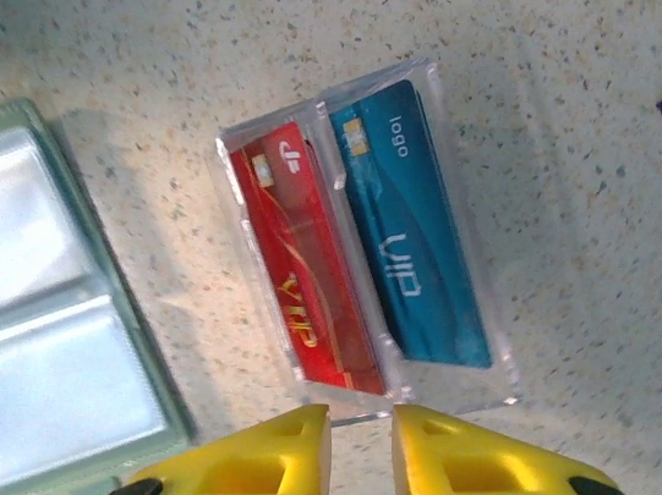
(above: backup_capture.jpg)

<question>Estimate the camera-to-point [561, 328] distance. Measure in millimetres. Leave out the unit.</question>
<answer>197</answer>
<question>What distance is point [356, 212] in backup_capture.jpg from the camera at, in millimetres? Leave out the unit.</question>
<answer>156</answer>
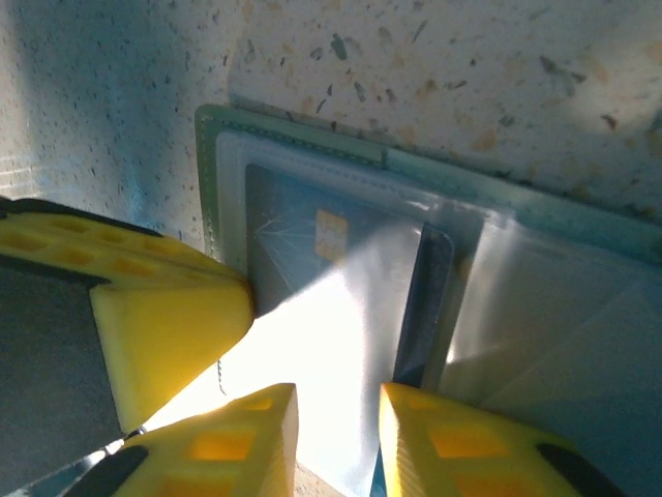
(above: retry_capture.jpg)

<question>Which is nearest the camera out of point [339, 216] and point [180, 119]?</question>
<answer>point [339, 216]</answer>
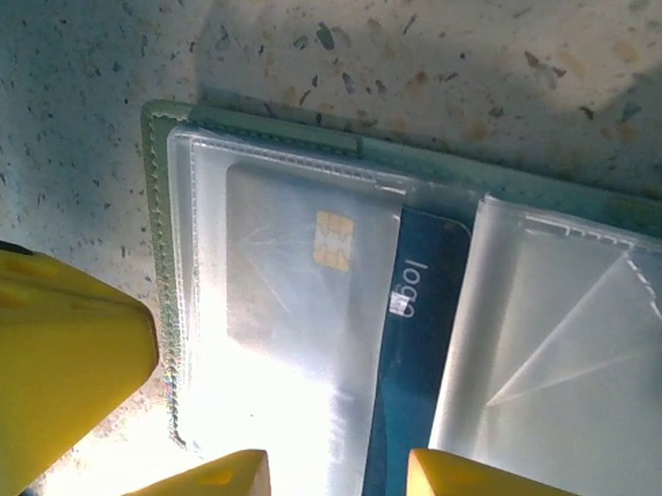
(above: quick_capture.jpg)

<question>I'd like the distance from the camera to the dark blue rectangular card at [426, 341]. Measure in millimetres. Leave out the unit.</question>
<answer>97</answer>
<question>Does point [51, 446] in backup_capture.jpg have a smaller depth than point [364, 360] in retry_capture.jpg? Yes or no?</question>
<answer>No</answer>
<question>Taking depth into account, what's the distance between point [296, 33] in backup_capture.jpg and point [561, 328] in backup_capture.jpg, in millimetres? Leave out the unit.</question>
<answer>162</answer>
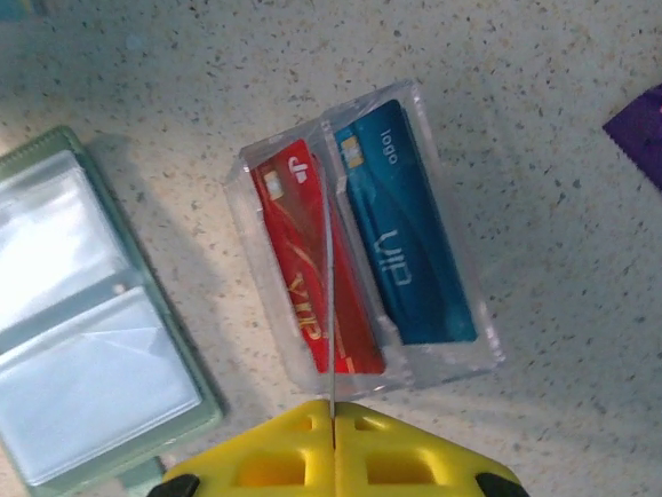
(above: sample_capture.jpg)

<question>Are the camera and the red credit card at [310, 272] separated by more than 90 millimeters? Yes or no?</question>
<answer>Yes</answer>
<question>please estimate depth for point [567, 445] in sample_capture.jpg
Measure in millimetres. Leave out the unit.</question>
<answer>214</answer>
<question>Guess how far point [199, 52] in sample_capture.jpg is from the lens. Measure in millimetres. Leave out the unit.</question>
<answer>211</answer>
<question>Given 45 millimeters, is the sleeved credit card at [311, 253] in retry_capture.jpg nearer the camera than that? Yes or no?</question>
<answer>No</answer>
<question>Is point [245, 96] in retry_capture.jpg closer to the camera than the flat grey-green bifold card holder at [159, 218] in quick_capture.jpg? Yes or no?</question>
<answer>Yes</answer>
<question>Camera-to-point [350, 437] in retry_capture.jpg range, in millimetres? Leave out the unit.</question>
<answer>108</answer>
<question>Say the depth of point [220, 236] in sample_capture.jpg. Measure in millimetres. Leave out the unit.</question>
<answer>214</answer>
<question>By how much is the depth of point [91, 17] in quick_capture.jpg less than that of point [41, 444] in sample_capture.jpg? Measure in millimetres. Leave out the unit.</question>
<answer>70</answer>
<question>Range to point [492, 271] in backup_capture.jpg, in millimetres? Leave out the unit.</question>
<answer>196</answer>
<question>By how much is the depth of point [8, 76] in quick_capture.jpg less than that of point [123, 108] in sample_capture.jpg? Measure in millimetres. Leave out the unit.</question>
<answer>39</answer>
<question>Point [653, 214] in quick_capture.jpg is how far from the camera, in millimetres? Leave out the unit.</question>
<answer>76</answer>
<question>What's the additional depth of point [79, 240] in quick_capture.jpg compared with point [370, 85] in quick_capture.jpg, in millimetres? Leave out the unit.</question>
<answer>80</answer>
